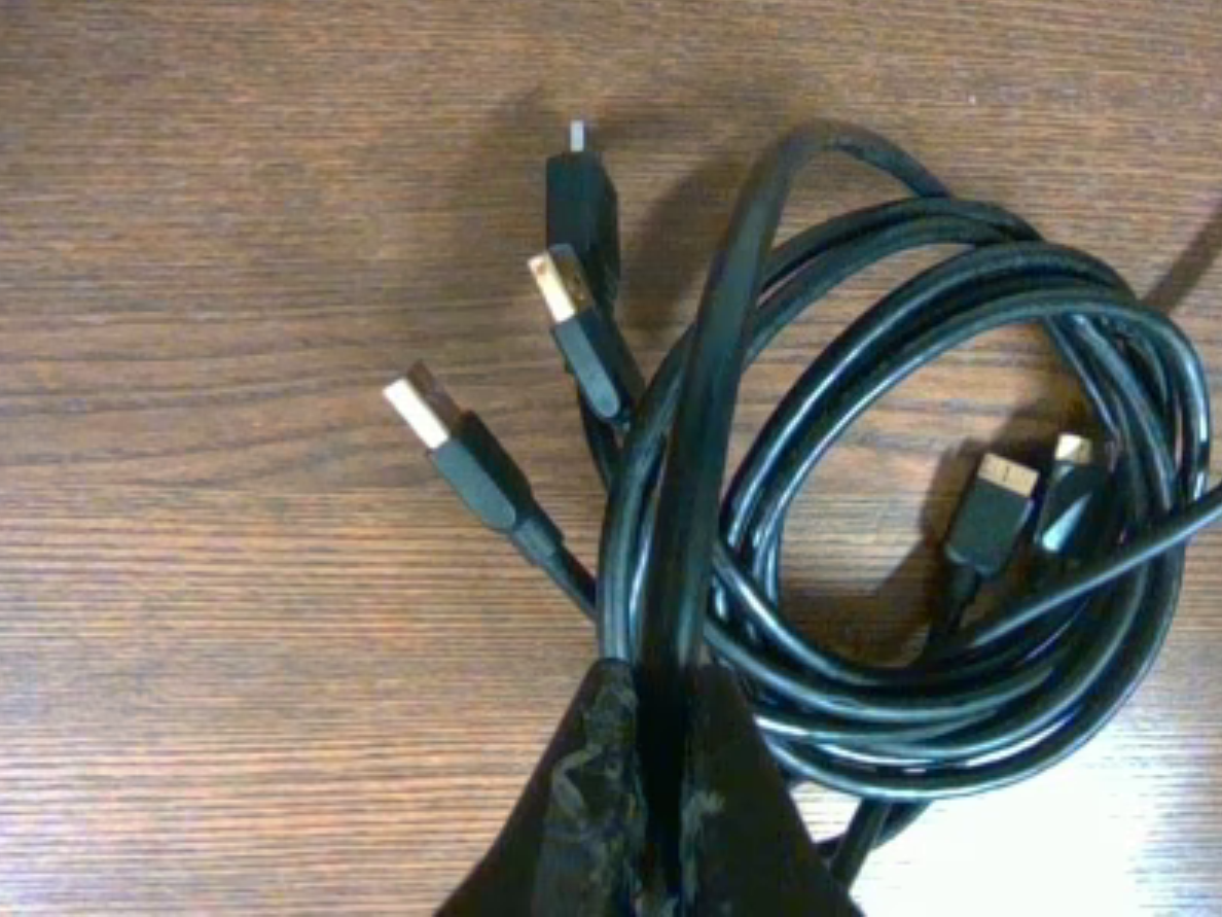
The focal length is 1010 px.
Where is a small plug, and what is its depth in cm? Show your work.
Pixel: (587, 331)
Endpoints: (544, 251), (627, 417)
Apparent span = √((627 − 544)² + (417 − 251)²) = 186 px
Actual span ≈ 3.5 cm
Depth = focal length × actual span / apparent span = 1010 × 3.5 / 186 = 19.0 cm
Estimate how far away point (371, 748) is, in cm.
21.1
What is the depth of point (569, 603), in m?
0.217
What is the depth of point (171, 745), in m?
0.205
